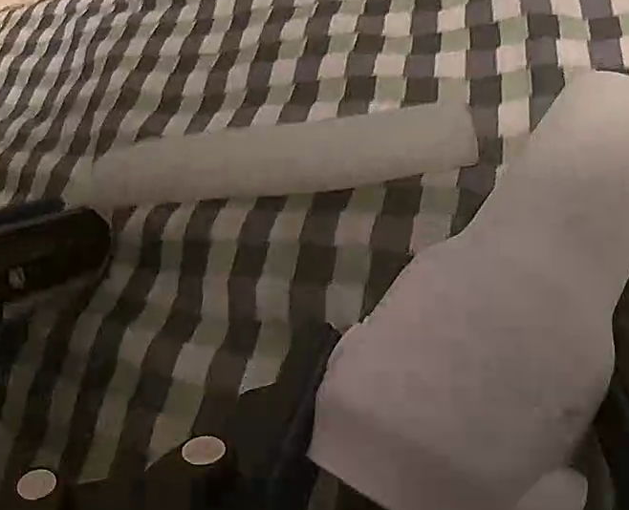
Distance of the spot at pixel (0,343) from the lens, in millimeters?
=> 165 mm.
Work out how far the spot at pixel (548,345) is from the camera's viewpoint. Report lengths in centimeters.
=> 8.7 cm.
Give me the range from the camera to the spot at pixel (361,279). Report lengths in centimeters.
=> 13.9 cm.
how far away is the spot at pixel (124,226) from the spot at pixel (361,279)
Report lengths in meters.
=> 0.080 m.
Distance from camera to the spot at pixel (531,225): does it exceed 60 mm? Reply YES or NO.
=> YES.
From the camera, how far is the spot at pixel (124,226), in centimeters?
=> 17.5 cm.
